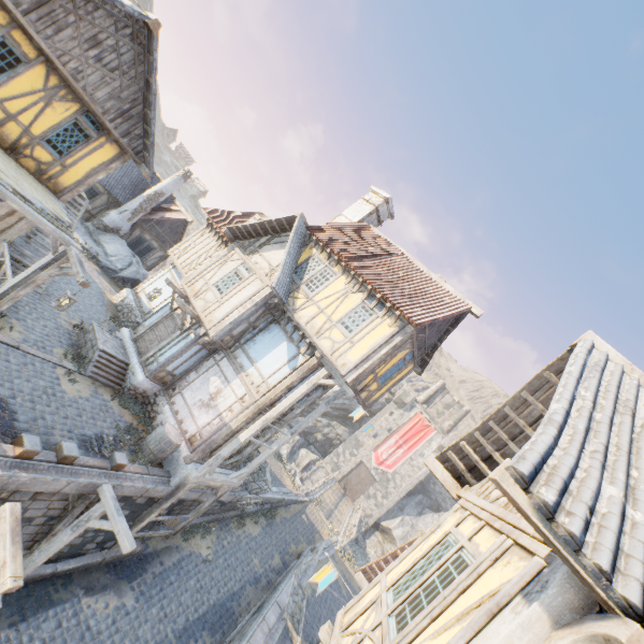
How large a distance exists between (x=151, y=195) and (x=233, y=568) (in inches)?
888

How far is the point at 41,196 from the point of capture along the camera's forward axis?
10238 mm

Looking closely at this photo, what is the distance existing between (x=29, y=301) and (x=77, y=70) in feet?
25.0

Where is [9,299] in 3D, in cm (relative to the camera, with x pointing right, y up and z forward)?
(-877, 65, 960)

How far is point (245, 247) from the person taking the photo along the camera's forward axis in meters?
15.8

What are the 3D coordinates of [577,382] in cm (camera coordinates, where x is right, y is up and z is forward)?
(319, -74, 432)

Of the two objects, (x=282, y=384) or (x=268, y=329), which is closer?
(x=282, y=384)

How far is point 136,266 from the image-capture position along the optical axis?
22928 mm

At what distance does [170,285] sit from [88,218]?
14.2m

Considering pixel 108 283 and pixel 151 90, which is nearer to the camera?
pixel 151 90

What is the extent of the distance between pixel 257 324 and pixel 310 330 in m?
2.58

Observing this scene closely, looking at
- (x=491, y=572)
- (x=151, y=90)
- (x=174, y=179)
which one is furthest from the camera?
(x=174, y=179)

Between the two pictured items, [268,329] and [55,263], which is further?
[268,329]

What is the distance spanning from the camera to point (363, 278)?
42.5ft

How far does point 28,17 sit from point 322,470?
147 feet

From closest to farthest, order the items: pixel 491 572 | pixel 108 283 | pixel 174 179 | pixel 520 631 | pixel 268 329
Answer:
pixel 520 631, pixel 491 572, pixel 268 329, pixel 108 283, pixel 174 179

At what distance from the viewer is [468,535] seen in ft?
15.8

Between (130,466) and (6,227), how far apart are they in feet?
29.7

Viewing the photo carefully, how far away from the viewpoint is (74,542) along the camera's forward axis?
1015 centimetres

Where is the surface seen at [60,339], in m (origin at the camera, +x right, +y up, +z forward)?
(-9.23, -0.59, 12.14)

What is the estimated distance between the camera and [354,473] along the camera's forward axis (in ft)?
142

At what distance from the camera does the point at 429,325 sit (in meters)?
13.1

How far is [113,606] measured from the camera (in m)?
10.7
